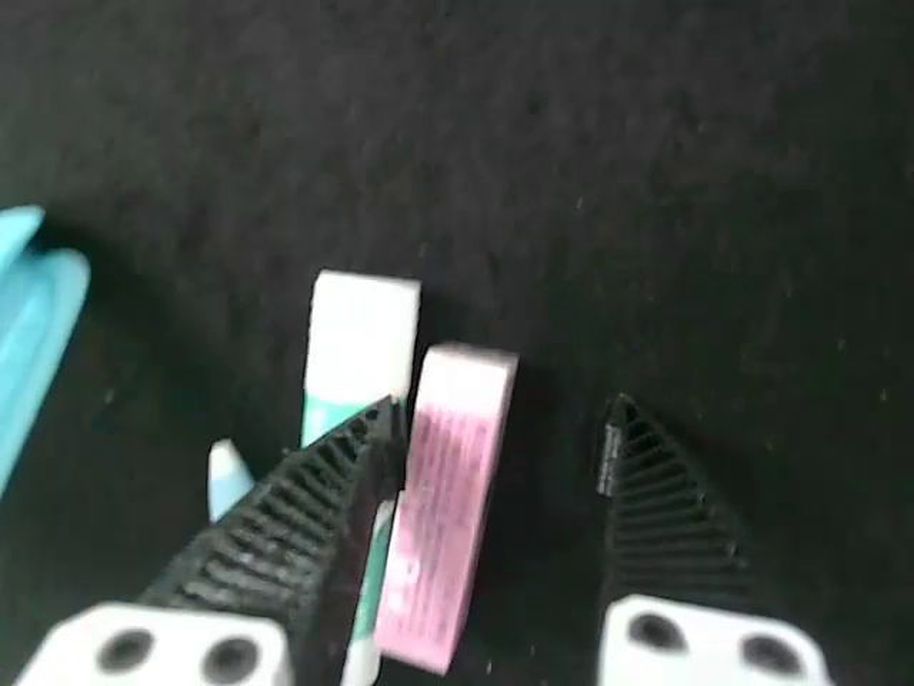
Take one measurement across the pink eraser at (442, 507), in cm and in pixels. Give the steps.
Real span ~ 1.7 cm
Edge pixels: (399, 499), (484, 516)
Apparent span = sqrt((484 - 399)**2 + (516 - 499)**2) = 87 px
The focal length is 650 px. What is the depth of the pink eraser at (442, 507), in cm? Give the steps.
Depth = focal length * real span / apparent span = 650 * 1.7 / 87 = 12.7 cm
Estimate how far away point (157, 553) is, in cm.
16.2
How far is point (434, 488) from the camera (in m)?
0.126
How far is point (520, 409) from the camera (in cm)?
13.5
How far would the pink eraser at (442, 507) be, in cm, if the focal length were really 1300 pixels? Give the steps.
Depth = focal length * real span / apparent span = 1300 * 1.7 / 87 = 25.4 cm
